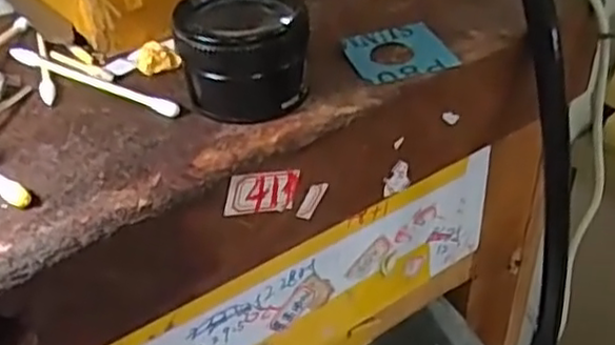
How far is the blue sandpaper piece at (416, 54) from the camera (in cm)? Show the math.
Edge pixels: (349, 64), (445, 44)
Physical size ≈ 3.4 cm
Size in pixels = √((445 - 349)² + (64 - 44)²) = 98 px
Focal length ≈ 720 px
Distance = focal length × physical size / size in pixels = 720 × 3.4 / 98 = 25.0 cm
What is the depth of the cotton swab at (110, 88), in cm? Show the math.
Edge pixels: (9, 51), (179, 113)
Physical size ≈ 6.1 cm
Size in pixels = √((179 - 9)² + (113 - 51)²) = 181 px
Distance = focal length × physical size / size in pixels = 720 × 6.1 / 181 = 24.3 cm
